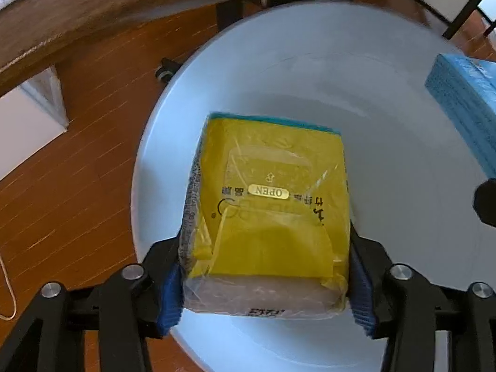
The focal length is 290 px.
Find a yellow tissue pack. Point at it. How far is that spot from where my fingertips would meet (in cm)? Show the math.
Where the fingertips would meet: pixel (263, 225), depth ≈ 13.1 cm
Yellow tissue pack: pixel (267, 213), depth ≈ 9.1 cm
Ahead = object depth − fingertip depth = 9.1 − 13.1 = -4.0 cm
Right of the fingertips ≈ 0.1 cm
Down from the fingertips ≈ -1.5 cm
Straight-line distance = √(ahead² + right² + down²) = √((-4.0)² + 0.1² + (-1.5)²) = 4.3 cm
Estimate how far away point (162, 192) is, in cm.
15.4
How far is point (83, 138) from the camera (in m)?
0.96
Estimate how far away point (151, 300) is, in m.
0.07
